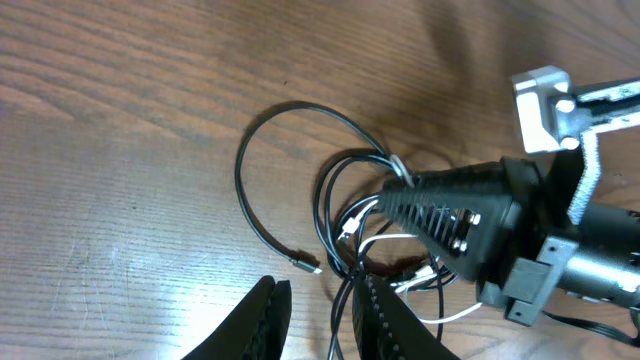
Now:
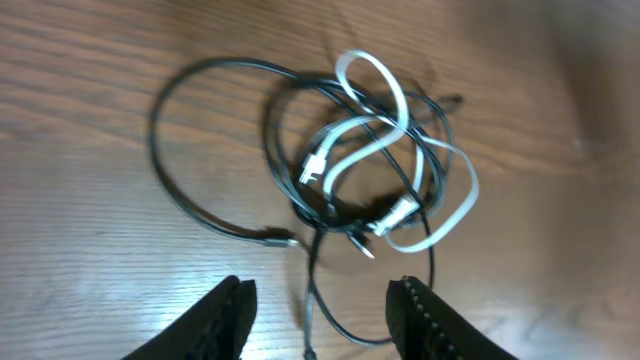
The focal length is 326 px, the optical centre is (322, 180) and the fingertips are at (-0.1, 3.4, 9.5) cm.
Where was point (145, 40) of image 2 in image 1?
[191, 46]
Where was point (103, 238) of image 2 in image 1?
[135, 213]
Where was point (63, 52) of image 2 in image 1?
[122, 51]
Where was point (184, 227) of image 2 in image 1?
[205, 211]
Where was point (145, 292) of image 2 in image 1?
[164, 265]
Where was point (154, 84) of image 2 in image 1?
[195, 84]
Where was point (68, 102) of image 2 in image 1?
[121, 93]
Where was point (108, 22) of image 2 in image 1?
[162, 29]
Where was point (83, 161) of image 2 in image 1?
[127, 144]
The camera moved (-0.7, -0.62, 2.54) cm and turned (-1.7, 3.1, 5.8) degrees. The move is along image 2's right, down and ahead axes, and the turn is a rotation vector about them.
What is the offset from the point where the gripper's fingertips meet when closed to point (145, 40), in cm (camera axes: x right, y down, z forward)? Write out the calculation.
Same point in image 1: (191, 46)
Lens distortion: small
Corrected for the turn = (191, 46) rotated by (1.7, -3.1, -5.8) degrees = (154, 46)
Parallax in x = 154 - 145 = 9 px, too small to triangulate
Estimated depth ≈ 21.8 cm
Right of the camera ≈ -12.0 cm
Down from the camera ≈ -9.5 cm
Offset = (right, down, depth) - fingertips = (-12.0, -9.5, 21.8) - (-0.1, 3.4, 9.5) = (-11.9, -12.9, 12.3) cm
Between the fingers? no
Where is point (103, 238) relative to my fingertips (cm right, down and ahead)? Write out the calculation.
Same point in image 1: (135, 213)
Lens distortion: small
Corrected for the turn = (135, 213) rotated by (1.7, -3.1, -5.8) degrees = (116, 224)
Parallax in y = 224 - 238 = -14 px
Pixels from centre = 224 - 180 = 44 px
Depth = (focal length × move down - pixels from centre × move ahead) / parallax = (326 × (-0.62) - 44 × 2.54) / (-14) = (-202.12 - 111.76) / (-14) = -313.88 / (-14) = 22.4 cm
Right of the camera ≈ -15.2 cm
Down from the camera ≈ 4.0 cm
Offset = (right, down, depth) - fingertips = (-15.2, 4.0, 22.4) - (-0.1, 3.4, 9.5) = (-15.1, 0.6, 12.9) cm
Between the fingers? no
